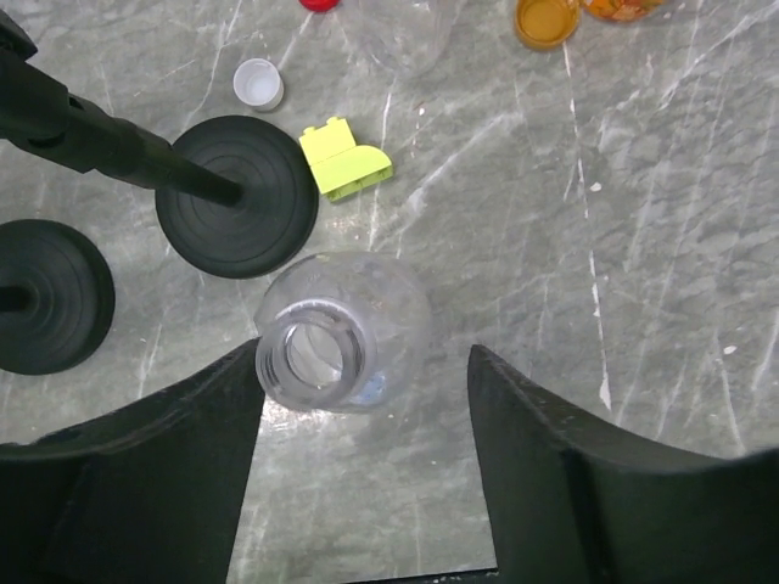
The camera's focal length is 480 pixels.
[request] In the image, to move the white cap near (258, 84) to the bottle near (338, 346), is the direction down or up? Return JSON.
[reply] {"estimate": "down"}
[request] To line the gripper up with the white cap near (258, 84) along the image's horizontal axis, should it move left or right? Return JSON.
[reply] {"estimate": "left"}
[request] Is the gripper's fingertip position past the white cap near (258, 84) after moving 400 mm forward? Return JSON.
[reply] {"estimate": true}
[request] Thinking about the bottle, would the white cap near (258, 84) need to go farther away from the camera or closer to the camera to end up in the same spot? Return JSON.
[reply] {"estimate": "closer"}
